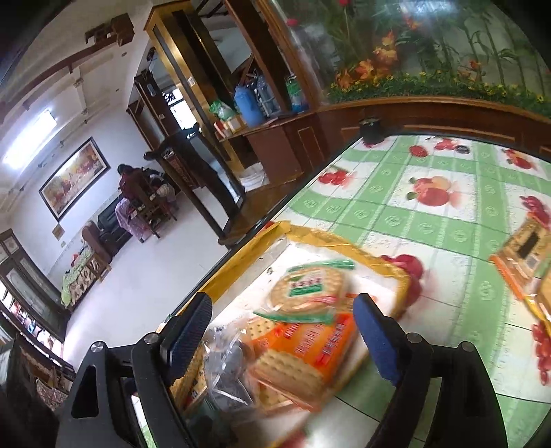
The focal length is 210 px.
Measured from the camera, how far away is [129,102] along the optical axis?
9.591 ft

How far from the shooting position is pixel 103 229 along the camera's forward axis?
3267 mm

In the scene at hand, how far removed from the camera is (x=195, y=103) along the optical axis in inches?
66.37

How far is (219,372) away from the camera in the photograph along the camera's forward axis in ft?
0.464

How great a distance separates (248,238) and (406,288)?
254mm

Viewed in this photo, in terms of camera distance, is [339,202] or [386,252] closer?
[386,252]

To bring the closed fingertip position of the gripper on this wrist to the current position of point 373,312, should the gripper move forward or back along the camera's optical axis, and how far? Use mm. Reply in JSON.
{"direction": "back", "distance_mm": 43}

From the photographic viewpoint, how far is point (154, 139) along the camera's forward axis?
3.632 m

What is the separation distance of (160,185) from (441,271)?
11.176 ft

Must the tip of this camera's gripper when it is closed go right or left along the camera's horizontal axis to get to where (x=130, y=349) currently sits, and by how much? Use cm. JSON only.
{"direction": "left", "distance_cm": 6.4}

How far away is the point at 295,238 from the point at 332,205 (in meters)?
0.109

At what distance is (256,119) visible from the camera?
1.440 metres

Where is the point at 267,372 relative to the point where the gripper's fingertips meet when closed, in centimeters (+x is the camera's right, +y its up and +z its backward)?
(-1.1, -6.4, -0.6)

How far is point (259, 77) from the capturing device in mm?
1253

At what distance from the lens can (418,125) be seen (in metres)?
0.817

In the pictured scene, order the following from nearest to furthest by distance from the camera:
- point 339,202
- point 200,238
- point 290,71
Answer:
point 339,202
point 290,71
point 200,238

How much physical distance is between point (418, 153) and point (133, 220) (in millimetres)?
3322

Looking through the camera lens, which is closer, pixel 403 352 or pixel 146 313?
pixel 403 352

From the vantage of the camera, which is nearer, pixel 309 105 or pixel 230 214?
pixel 230 214

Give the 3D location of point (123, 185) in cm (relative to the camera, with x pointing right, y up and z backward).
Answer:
(-214.8, 70.7, -224.4)

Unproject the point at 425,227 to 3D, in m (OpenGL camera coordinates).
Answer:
(0.183, 0.012, -0.224)

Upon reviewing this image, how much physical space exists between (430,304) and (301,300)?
12.8cm

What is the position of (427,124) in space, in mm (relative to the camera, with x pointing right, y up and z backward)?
(749, 573, -777)

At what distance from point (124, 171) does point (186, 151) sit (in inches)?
93.55

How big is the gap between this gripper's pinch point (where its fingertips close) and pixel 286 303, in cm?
6.2

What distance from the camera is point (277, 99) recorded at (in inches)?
49.79

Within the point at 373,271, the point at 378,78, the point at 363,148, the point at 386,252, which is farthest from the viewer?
the point at 378,78
